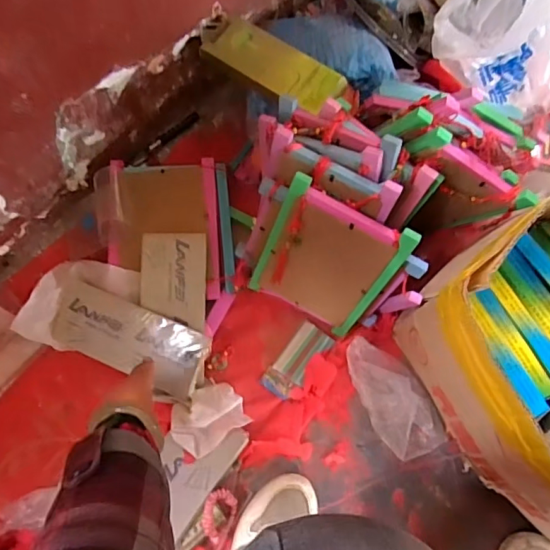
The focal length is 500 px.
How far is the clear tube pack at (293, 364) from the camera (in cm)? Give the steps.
Edges: (321, 330), (272, 393)
Actual size ~ 11.0 cm
Apparent size = sqrt((321 - 272)**2 + (393 - 330)**2) = 80 px
Depth = focal length * actual size / apparent size = 500 * 11.0 / 80 = 68.8 cm
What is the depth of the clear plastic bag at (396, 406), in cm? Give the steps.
Edges: (361, 336), (422, 456)
Actual size ~ 17.6 cm
Apparent size = sqrt((422 - 361)**2 + (456 - 336)**2) = 135 px
Depth = focal length * actual size / apparent size = 500 * 17.6 / 135 = 65.2 cm
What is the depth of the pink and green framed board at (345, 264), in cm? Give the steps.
Edges: (283, 197), (405, 262)
Actual size ~ 17.3 cm
Apparent size = sqrt((405 - 283)**2 + (262 - 197)**2) = 138 px
Depth = focal length * actual size / apparent size = 500 * 17.3 / 138 = 62.7 cm
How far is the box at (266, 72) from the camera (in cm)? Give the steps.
Edges: (207, 29), (330, 98)
Actual size ~ 19.5 cm
Apparent size = sqrt((330 - 207)**2 + (98 - 29)**2) = 141 px
Depth = focal length * actual size / apparent size = 500 * 19.5 / 141 = 69.1 cm
